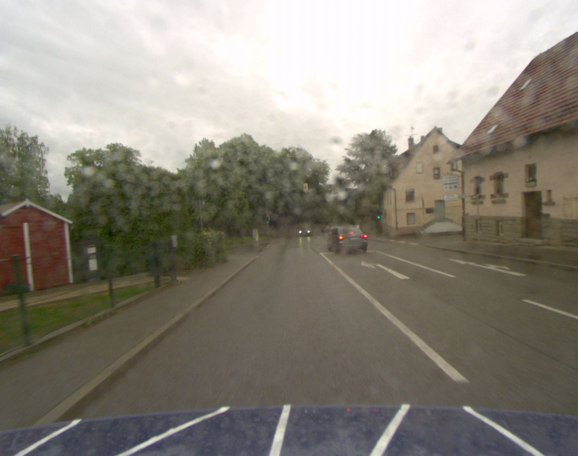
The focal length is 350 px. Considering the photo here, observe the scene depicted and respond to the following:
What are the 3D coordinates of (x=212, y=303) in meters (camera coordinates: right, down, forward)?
(-1.73, 1.69, 7.89)

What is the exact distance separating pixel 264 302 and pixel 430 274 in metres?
5.94

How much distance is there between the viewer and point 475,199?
20677 mm

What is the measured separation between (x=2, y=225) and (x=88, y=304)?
2.97 m

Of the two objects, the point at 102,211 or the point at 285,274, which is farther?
the point at 285,274

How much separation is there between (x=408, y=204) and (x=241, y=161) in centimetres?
2805

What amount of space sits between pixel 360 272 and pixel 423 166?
92.8 ft

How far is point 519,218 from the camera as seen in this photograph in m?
17.0

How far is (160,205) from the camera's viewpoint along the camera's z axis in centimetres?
1119

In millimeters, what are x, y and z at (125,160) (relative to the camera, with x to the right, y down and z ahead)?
(-29158, -11941, 62523)

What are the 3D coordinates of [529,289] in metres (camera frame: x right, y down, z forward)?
(5.56, 1.41, 8.12)

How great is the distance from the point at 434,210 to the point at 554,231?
875 inches

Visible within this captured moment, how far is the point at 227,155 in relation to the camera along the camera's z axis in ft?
158

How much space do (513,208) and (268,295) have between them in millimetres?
14921

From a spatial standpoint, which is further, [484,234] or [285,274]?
[484,234]

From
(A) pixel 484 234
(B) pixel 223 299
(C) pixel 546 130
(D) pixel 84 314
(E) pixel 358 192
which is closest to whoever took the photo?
(D) pixel 84 314

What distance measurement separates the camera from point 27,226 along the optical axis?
8.62 metres

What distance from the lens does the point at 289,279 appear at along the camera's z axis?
11.0 metres

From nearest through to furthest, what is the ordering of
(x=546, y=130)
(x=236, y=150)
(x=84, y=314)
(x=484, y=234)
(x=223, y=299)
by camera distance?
(x=84, y=314) → (x=223, y=299) → (x=546, y=130) → (x=484, y=234) → (x=236, y=150)

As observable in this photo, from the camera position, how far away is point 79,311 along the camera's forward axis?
688 cm

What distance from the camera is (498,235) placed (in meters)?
18.8

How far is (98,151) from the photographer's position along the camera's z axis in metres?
63.1
